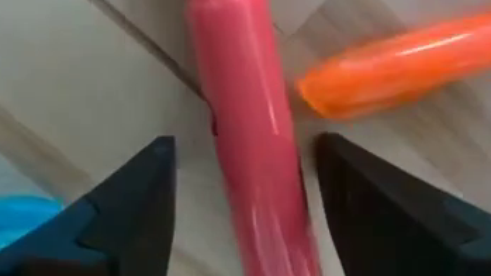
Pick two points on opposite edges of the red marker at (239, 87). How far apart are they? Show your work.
True size ≈ 1.6 cm
Edges: (205, 94), (283, 79)
Apparent size = √((283 − 205)² + (94 − 79)²) = 79 px
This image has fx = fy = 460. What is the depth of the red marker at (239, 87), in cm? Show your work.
Distance = focal length × true size / apparent size = 460 × 1.6 / 79 = 9.3 cm
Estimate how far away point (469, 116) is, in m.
0.103
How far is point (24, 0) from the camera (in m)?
0.100
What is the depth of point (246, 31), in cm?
8.9
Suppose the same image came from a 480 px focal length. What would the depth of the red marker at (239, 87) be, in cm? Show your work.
Distance = focal length × true size / apparent size = 480 × 1.6 / 79 = 9.7 cm
